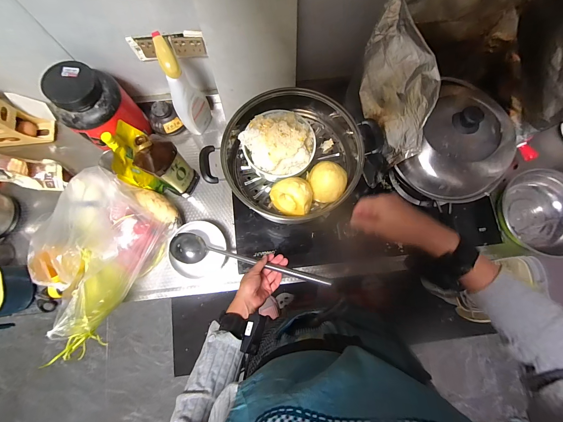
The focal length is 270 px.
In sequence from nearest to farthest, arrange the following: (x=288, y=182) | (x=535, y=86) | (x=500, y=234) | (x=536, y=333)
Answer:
(x=536, y=333)
(x=288, y=182)
(x=535, y=86)
(x=500, y=234)

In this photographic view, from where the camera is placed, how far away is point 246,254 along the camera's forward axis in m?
0.74

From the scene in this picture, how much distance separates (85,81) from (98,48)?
11.5cm

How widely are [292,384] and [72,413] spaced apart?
64.41 inches

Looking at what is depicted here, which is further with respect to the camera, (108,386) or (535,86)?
(108,386)

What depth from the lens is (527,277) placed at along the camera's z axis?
84.6 centimetres

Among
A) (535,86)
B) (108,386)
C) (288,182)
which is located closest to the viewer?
(288,182)

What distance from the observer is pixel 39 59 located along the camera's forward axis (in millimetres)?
739

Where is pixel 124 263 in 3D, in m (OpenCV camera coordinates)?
(-0.380, 0.127, 0.645)

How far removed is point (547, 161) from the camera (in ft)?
2.81

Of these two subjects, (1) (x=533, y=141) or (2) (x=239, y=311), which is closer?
(2) (x=239, y=311)

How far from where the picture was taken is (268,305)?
4.544 feet

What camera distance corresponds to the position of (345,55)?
68.7 cm

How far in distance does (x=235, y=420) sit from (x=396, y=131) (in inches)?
21.48

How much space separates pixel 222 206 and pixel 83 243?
0.34 m

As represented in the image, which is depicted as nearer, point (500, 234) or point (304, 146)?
point (304, 146)

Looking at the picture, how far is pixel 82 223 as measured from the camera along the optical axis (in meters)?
0.63

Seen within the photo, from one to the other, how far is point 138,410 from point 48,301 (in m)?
0.94

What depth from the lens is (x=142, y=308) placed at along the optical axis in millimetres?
1396

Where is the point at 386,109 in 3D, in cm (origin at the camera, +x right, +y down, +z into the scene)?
(22.3, -21.5, 56.8)

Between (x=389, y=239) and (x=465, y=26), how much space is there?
0.54 metres

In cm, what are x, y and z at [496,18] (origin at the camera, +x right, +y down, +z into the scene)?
(46.2, -41.3, 57.4)

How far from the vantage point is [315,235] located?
0.74 metres
